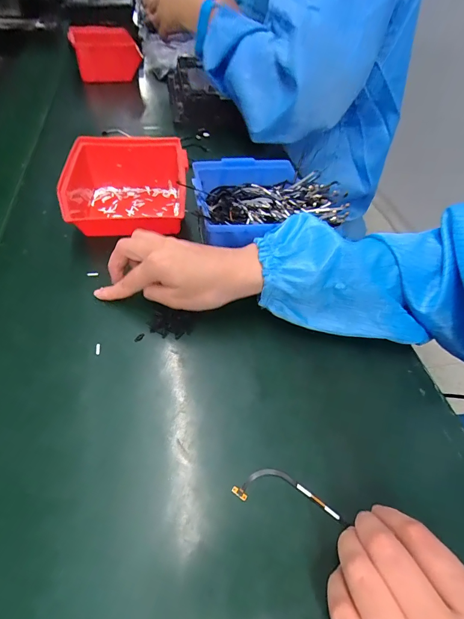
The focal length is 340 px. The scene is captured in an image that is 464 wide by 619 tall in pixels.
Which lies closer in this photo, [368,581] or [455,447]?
[368,581]

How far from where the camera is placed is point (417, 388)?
0.287 m

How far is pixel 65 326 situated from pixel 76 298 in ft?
0.110

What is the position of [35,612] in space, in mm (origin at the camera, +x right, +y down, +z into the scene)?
(-106, 164, 178)

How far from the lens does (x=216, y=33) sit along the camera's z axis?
491 millimetres

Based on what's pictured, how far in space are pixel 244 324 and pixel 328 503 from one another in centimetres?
15.4

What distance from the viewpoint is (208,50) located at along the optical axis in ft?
1.653

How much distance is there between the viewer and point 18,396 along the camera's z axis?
0.254 meters

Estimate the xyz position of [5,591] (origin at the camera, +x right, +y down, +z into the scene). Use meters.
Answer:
(-0.125, 0.155, 0.180)

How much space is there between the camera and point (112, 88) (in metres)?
0.709

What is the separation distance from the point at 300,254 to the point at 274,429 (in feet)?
0.459

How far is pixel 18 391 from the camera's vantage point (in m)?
0.256

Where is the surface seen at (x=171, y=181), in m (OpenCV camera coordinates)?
(-0.082, -0.170, 0.450)

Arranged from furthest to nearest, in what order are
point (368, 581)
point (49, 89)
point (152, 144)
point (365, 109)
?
point (49, 89) > point (365, 109) > point (152, 144) > point (368, 581)

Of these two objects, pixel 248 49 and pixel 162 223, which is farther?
pixel 248 49

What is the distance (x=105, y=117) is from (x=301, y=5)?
0.475 meters

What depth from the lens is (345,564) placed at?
168mm

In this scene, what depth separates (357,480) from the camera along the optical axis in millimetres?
239

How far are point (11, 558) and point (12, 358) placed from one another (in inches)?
5.61

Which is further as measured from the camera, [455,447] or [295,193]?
[295,193]

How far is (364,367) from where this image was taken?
293 mm

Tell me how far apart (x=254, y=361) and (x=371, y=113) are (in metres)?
0.527

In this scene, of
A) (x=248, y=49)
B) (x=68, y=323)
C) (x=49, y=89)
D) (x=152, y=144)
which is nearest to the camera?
(x=68, y=323)
